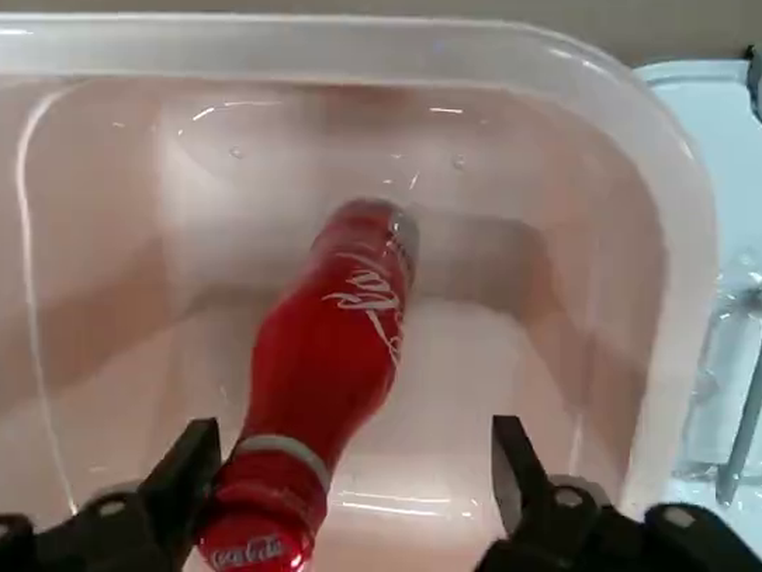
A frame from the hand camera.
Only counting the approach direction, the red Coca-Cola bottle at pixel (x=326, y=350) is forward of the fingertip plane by 1.4 cm.
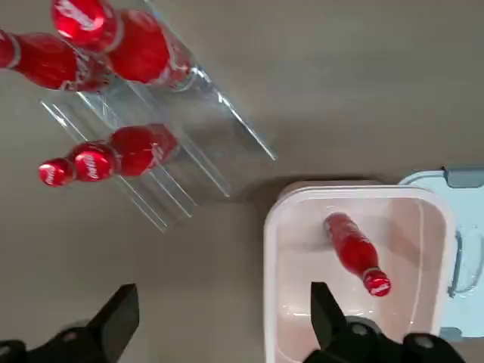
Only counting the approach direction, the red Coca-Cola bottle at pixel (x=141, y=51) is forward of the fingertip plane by 5.8 cm.
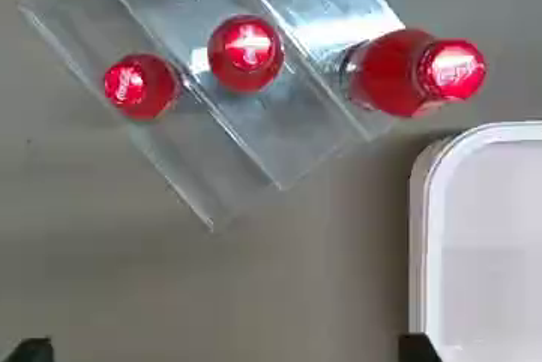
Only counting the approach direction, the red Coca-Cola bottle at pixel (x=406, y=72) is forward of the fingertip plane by 13.9 cm.
